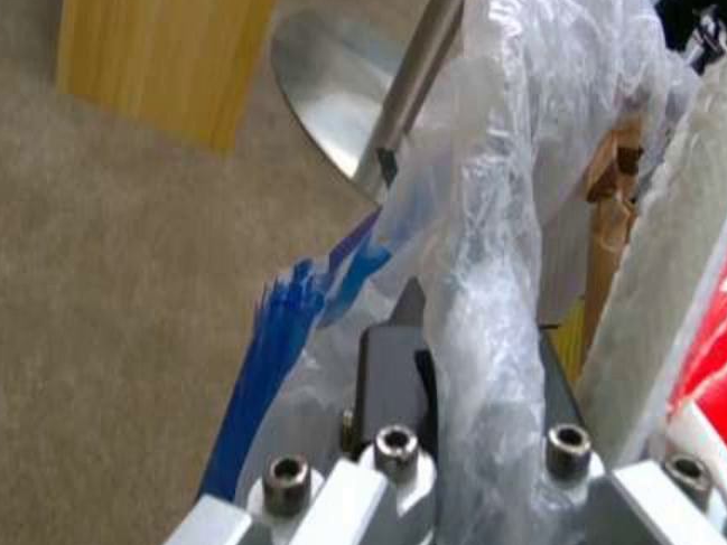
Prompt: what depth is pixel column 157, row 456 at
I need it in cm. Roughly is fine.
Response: Roughly 56 cm.

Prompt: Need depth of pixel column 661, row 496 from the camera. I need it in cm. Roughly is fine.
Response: Roughly 8 cm from the viewpoint.

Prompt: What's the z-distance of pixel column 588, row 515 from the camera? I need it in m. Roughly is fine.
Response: 0.08 m from the camera.

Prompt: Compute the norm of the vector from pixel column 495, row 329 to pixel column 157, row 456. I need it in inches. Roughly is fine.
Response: roughly 21 in

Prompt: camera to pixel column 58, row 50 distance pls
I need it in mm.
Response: It's 744 mm away.

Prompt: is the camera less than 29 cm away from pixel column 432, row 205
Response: Yes

